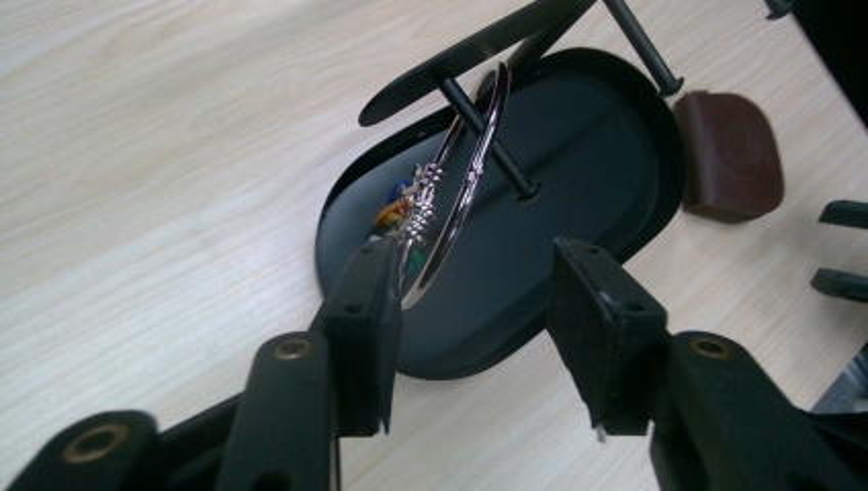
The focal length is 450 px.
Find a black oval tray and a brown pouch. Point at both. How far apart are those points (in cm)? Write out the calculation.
Black oval tray: pixel (588, 138), depth ≈ 35.0 cm
Brown pouch: pixel (733, 193), depth ≈ 34.7 cm
Gap in the image plane ≈ 12.2 cm
Depth gap = 35.0 − 34.7 = 0.3 cm
Total distance = √(gap in the image plane² + depth gap²) = √(12.2² + 0.3²) = 12.2 cm
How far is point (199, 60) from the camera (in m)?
0.28
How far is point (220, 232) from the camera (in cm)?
26.6
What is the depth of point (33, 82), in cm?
25.2
